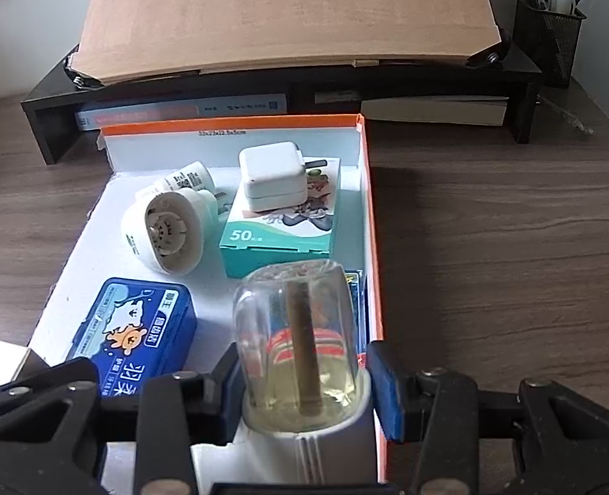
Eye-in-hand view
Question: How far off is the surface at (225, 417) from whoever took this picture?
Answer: Roughly 9.7 cm.

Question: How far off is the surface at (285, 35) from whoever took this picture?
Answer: Roughly 36.1 cm.

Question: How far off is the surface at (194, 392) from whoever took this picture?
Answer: Roughly 9.9 cm.

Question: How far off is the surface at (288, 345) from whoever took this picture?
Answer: Roughly 11.5 cm.

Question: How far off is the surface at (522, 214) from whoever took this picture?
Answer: Roughly 34.5 cm.

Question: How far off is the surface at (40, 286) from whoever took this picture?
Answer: Roughly 31.8 cm.

